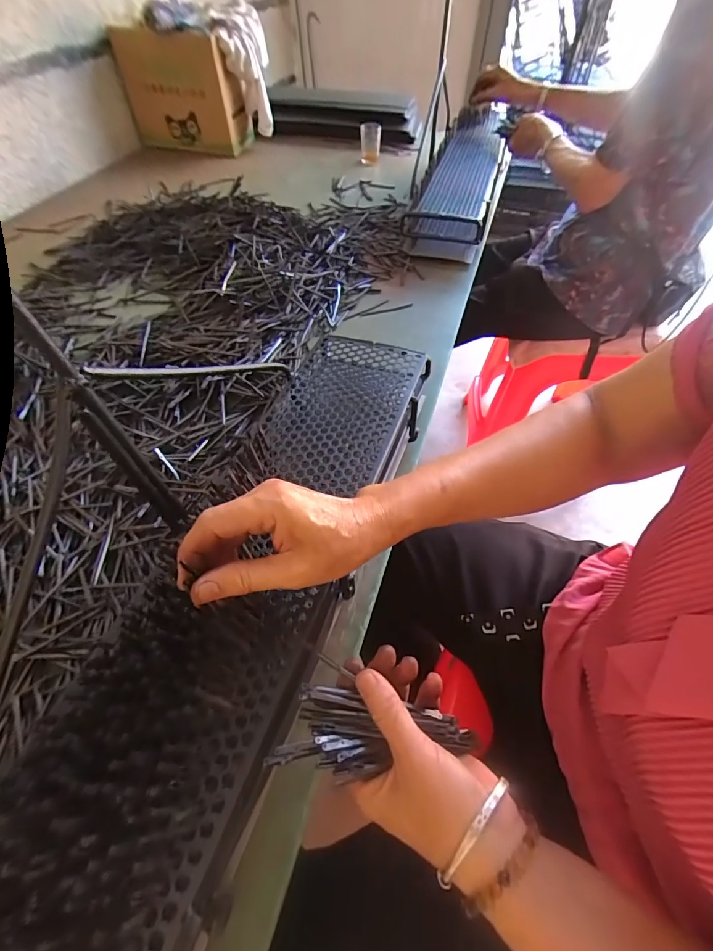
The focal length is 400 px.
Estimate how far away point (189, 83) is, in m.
1.037
